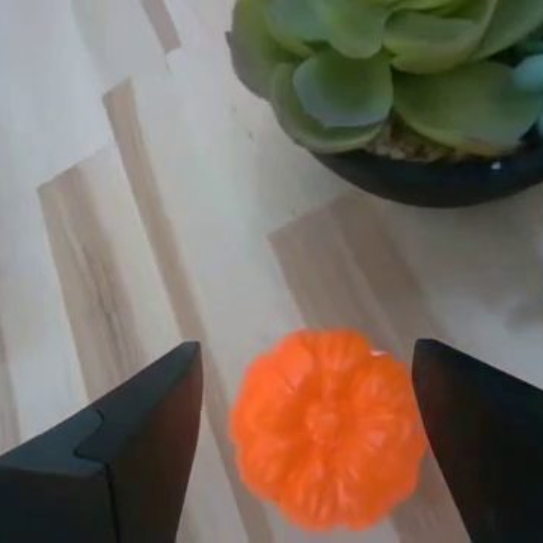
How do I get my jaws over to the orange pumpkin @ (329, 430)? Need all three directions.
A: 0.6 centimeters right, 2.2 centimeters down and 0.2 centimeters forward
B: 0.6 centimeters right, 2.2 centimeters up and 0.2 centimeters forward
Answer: A
